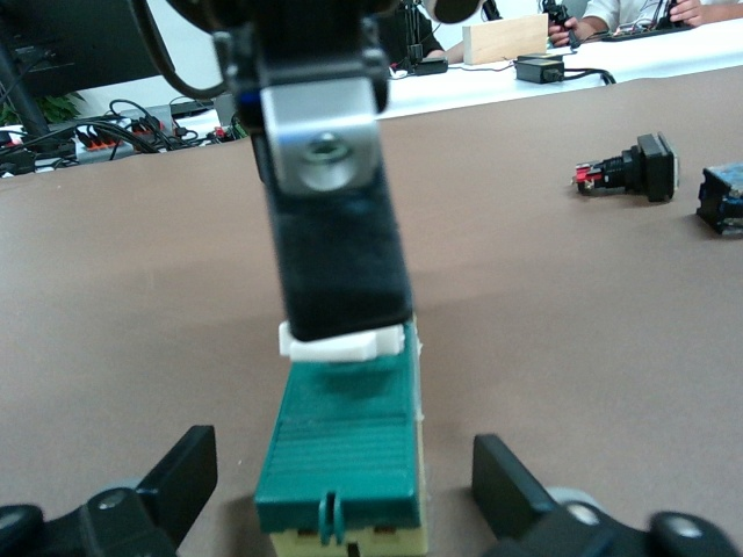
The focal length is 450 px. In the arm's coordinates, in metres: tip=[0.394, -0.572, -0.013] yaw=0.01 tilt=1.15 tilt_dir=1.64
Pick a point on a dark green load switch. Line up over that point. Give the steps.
Dark green load switch: pixel (347, 447)
Spot straight below the gripper: (346, 453)
Offset right in the image: about 0.007 m
Offset up in the image: about -0.025 m
Image right, in the arm's axes = (cos(yaw), sin(yaw)) = (cos(0.01), sin(0.01)) = (1.000, 0.010)
Image up, in the arm's axes = (-sin(yaw), cos(yaw)) = (-0.010, 1.000)
Move = offset right * image right + offset up * image up = 0.007 * (1.000, 0.010) + (-0.025) * (-0.010, 1.000) = (0.007, -0.025) m
New position = tip + move = (0.394, -0.572) + (0.007, -0.025) = (0.401, -0.597) m
Length of the move = sqrt(0.007^2 + (-0.025)^2) = 0.026 m
Lined up to begin with (within 0.02 m)? 0.026 >= 0.02, so no
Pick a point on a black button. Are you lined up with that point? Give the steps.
Black button: pixel (633, 171)
Spot straight below the gripper: (346, 453)
Offset right in the image: about 0.195 m
Offset up in the image: about 0.196 m
Image right, in the arm's axes = (cos(yaw), sin(yaw)) = (cos(0.01), sin(0.01)) = (1.000, 0.010)
Image up, in the arm's axes = (-sin(yaw), cos(yaw)) = (-0.010, 1.000)
Move = offset right * image right + offset up * image up = 0.195 * (1.000, 0.010) + 0.196 * (-0.010, 1.000) = (0.193, 0.198) m
New position = tip + move = (0.394, -0.572) + (0.193, 0.198) = (0.587, -0.374) m
Length of the move = sqrt(0.193^2 + 0.198^2) = 0.277 m
Lined up (within 0.02 m)? 0.277 >= 0.02, so no
